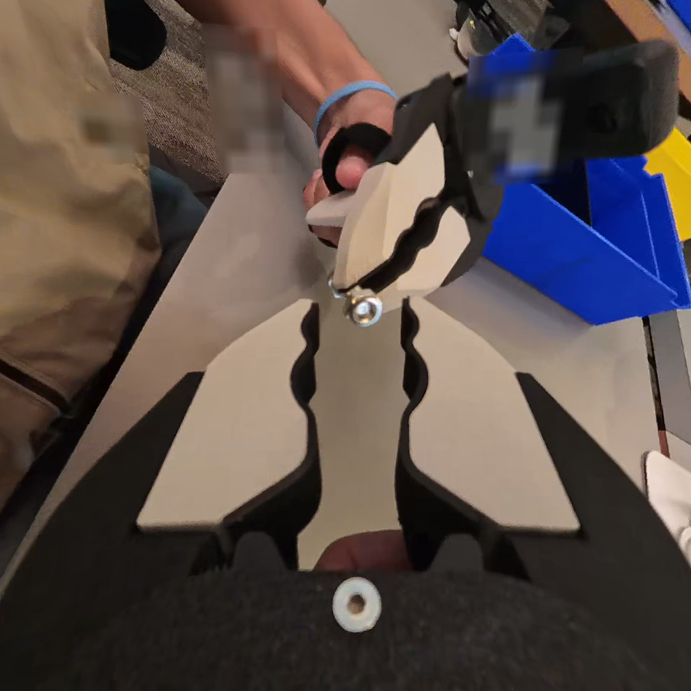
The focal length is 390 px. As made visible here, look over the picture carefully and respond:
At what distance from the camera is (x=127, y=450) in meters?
0.076

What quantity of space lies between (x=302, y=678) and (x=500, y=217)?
0.380 meters

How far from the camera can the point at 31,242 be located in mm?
239

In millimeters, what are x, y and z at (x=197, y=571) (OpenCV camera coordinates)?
(-21, 33, 60)

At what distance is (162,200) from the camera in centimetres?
41.5

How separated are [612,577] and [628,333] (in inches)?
23.56

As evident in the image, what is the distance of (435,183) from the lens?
18.0 cm

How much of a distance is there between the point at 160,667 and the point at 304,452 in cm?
3.5

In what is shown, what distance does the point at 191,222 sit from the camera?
1.403 feet

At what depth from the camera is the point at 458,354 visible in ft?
0.324

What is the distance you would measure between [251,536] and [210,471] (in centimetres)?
1.6

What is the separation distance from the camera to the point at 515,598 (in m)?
0.050

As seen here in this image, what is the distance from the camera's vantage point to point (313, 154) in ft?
1.127

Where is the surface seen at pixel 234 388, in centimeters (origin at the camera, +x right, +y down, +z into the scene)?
(-2.5, 0.9, 9.0)

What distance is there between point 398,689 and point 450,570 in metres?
0.016

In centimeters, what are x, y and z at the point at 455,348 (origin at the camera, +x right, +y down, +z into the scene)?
(2.9, 0.0, 10.1)

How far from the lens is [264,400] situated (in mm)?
87
